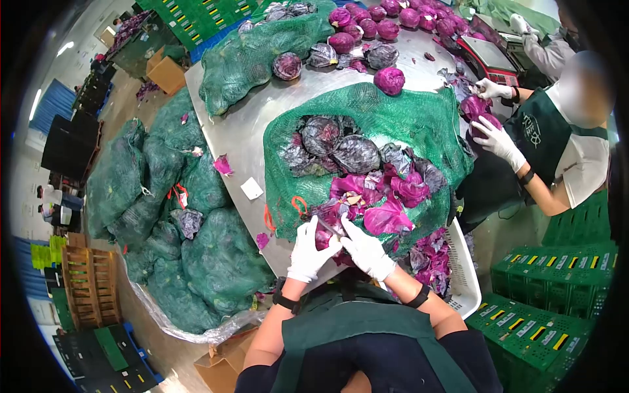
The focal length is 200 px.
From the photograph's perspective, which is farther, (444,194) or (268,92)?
(268,92)

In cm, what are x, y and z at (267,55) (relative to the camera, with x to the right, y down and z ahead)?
(-18.4, -52.2, 61.0)

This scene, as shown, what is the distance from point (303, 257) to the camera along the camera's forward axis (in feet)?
1.431

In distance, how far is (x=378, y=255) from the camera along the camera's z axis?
0.411 m

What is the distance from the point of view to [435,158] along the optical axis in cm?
54.4

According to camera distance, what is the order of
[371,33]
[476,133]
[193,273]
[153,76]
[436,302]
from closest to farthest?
[436,302]
[476,133]
[371,33]
[193,273]
[153,76]

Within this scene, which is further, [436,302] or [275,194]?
[275,194]

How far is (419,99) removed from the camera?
0.560m

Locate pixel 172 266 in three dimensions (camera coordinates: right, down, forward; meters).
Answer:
(-0.814, 0.412, 0.863)

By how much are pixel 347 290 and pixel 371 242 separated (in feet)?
0.662

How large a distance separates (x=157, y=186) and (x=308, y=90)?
762mm

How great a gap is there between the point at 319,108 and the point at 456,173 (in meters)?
0.467

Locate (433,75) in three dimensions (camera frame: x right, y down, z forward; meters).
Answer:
(0.474, -0.481, 0.611)

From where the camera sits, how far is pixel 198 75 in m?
0.806

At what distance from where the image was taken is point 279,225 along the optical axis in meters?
0.528

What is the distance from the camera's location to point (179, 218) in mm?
828

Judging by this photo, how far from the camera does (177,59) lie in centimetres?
167.3

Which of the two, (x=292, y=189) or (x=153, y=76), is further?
(x=153, y=76)

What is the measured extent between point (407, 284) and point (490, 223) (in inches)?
53.11

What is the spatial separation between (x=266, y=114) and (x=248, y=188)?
0.284 meters

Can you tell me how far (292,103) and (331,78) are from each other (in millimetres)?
180

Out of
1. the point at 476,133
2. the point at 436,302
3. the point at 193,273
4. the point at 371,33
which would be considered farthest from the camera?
the point at 193,273

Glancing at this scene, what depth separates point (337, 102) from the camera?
0.529m
